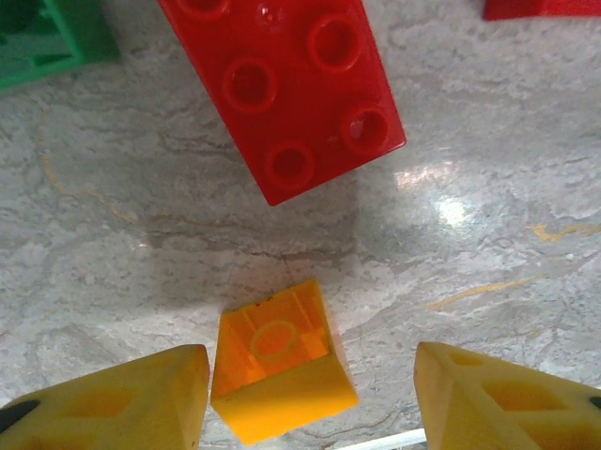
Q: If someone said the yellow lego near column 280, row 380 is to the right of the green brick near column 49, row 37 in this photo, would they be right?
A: yes
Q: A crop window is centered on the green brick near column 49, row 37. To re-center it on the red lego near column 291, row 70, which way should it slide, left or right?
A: right
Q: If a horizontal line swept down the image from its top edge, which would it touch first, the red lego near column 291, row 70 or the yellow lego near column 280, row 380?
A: the red lego
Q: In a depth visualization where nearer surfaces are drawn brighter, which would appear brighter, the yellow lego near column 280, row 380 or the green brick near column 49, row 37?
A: the green brick
